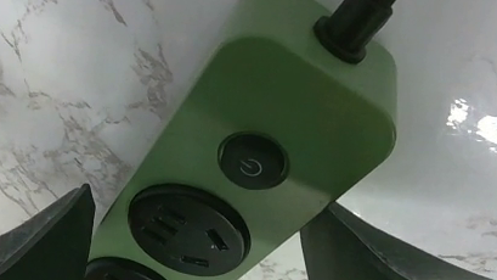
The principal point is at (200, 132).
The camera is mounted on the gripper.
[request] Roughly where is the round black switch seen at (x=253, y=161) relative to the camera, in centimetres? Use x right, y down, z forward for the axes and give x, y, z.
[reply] (1.2, 0.7, 11.2)
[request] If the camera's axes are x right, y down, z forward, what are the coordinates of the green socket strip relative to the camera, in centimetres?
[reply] (1.5, -1.0, 9.9)
